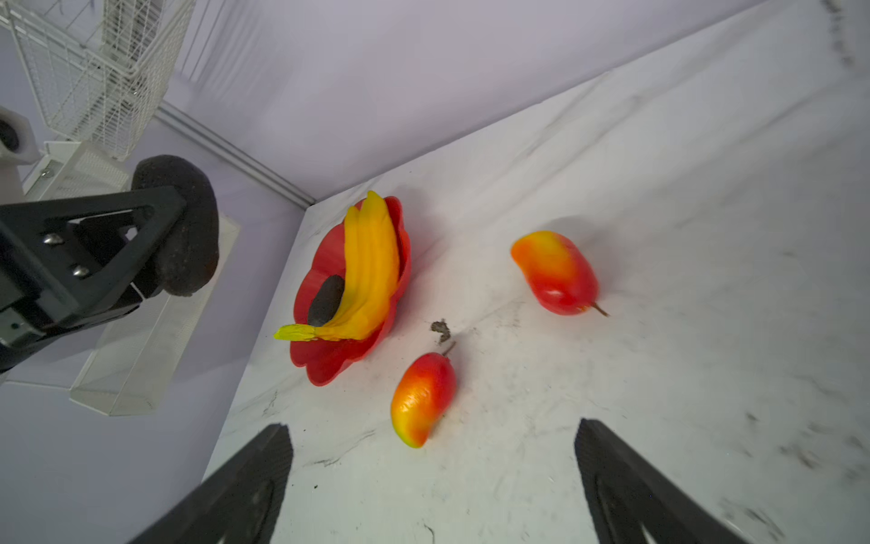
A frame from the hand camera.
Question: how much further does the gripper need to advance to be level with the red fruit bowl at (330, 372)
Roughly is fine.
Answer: Approximately 0.22 m.

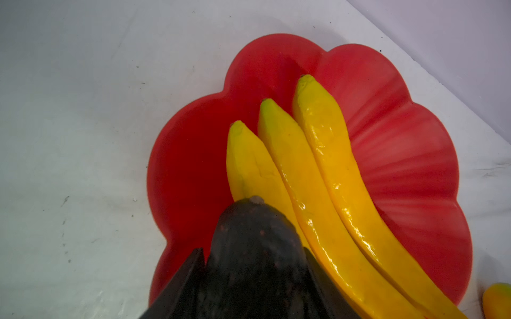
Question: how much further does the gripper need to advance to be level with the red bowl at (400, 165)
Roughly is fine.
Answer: Approximately 0.09 m.

